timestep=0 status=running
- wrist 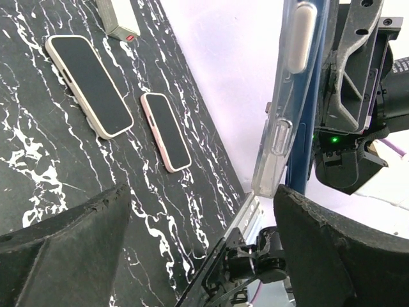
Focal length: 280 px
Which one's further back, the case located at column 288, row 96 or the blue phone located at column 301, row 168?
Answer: The blue phone
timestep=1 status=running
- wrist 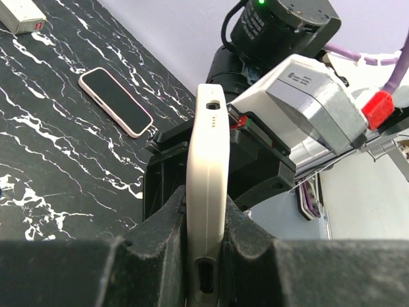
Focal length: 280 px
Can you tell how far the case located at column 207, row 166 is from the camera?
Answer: 7.9 centimetres
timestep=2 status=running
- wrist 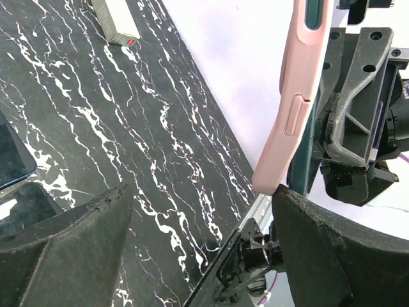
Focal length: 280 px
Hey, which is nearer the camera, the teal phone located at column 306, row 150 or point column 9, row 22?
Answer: The teal phone located at column 306, row 150
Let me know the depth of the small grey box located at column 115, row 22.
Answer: 48.2 centimetres
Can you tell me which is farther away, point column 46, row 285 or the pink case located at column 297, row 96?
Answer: The pink case located at column 297, row 96
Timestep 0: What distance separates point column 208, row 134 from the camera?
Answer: 69.0 centimetres
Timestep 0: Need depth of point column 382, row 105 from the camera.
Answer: 26.7 centimetres
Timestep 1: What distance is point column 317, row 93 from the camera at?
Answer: 13.5 centimetres
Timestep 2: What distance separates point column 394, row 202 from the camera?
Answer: 33.9 centimetres
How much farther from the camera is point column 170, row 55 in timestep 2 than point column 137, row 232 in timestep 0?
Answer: 26.2 centimetres
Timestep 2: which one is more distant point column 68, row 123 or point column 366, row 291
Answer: Point column 68, row 123
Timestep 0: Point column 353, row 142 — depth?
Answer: 29.8 centimetres
